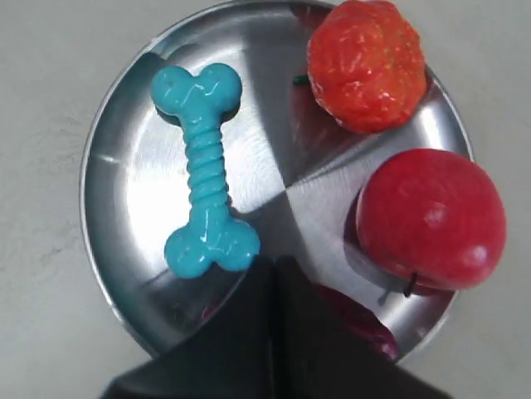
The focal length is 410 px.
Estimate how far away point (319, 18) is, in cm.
28.9
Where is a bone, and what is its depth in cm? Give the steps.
Position in the image: (214, 237)
Edge pixels: (198, 76), (213, 262)
Size in pixels = sqrt((213 - 198)^2 + (262 - 76)^2) = 187 px
True size: about 11.6 cm
Depth = focal length * true size / size in pixels = 410 * 11.6 / 187 = 25.4 cm
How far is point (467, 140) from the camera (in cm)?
28.9
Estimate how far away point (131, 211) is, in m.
0.264
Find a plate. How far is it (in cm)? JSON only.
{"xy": [297, 170], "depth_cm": 28.2}
